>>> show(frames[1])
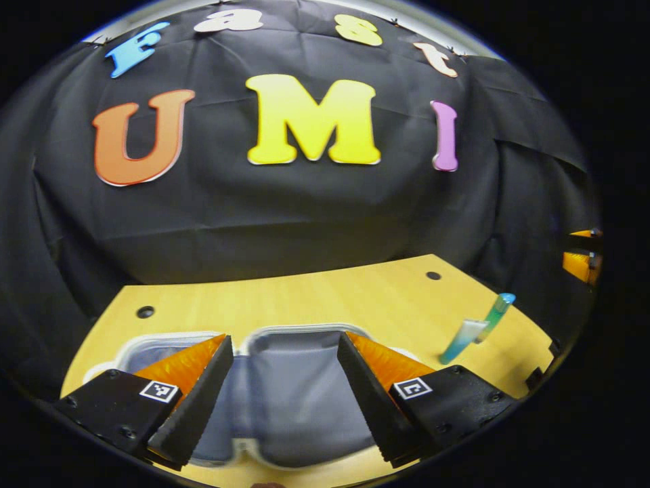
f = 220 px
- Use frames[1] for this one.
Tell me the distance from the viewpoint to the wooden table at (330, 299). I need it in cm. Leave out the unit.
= 50.1
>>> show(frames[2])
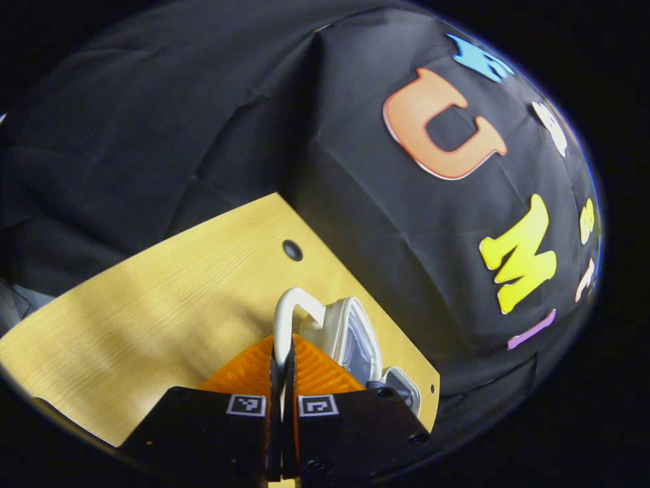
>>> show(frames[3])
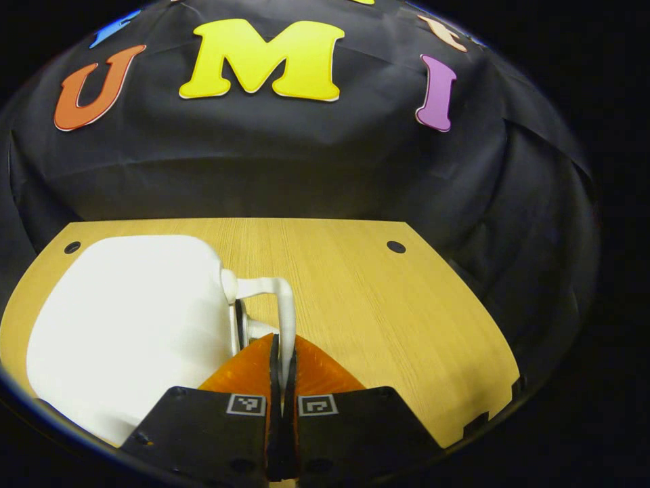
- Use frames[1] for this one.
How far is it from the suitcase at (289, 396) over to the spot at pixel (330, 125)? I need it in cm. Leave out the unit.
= 60.9
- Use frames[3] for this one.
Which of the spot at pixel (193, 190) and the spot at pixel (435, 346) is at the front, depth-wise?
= spot at pixel (435, 346)
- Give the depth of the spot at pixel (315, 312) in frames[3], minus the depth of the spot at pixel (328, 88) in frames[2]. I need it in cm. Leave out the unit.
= -4.7
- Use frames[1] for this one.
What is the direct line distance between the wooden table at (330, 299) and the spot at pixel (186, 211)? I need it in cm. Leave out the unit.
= 41.5
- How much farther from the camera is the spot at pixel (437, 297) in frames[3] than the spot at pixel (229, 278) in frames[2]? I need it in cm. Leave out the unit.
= 14.3
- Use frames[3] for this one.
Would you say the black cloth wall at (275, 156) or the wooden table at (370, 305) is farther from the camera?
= black cloth wall
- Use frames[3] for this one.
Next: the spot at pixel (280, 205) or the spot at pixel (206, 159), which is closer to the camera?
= spot at pixel (206, 159)
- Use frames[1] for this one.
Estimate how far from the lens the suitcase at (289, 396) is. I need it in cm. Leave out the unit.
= 23.2
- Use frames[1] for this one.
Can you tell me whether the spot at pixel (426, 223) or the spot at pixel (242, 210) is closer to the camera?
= spot at pixel (242, 210)
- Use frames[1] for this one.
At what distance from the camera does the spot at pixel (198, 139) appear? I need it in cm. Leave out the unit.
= 36.0
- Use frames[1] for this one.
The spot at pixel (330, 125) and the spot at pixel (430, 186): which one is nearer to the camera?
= spot at pixel (330, 125)
